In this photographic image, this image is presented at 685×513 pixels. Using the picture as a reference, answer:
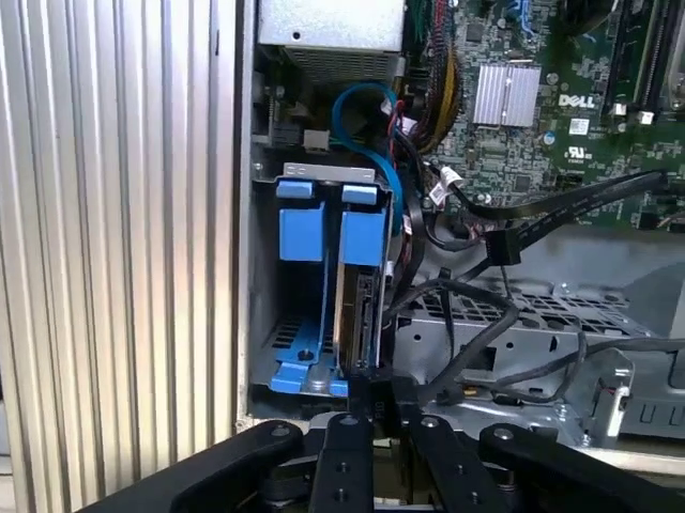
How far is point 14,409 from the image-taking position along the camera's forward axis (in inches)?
16.53

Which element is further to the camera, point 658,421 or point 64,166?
point 64,166

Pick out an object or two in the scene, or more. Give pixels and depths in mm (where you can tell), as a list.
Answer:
- disk (360, 304): 222 mm
- blue cable (360, 102)
- motherboard (504, 96): 308 mm

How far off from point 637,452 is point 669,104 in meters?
0.249

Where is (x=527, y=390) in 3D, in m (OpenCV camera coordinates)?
(0.122, 0.086, 0.278)

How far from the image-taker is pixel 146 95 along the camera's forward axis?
0.350 m

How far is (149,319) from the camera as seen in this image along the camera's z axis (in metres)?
0.394

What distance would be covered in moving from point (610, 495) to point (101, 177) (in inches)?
15.98

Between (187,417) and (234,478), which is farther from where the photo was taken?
(187,417)

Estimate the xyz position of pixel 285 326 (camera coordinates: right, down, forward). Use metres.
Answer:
(-0.042, 0.047, 0.305)

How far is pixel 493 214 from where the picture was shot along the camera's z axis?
0.328 metres

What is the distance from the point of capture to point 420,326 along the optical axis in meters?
0.277

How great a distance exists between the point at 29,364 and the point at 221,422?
7.69 inches

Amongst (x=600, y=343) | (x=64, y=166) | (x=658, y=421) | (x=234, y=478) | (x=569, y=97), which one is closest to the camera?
(x=234, y=478)

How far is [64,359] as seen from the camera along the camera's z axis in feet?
1.328

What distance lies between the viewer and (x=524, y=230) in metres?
0.173

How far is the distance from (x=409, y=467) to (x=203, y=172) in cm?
31.2

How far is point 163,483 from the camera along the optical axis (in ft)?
0.290
